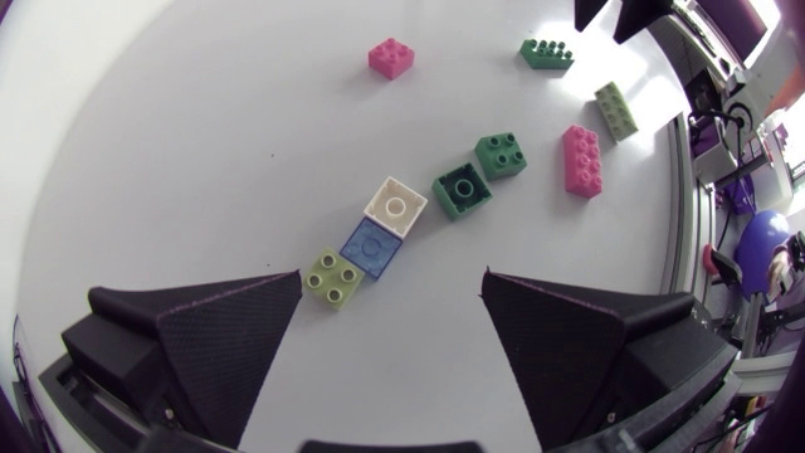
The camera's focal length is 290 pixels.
In camera coordinates, the blue brick has a depth of 19 cm.
The blue brick is approximately 3 cm in width.
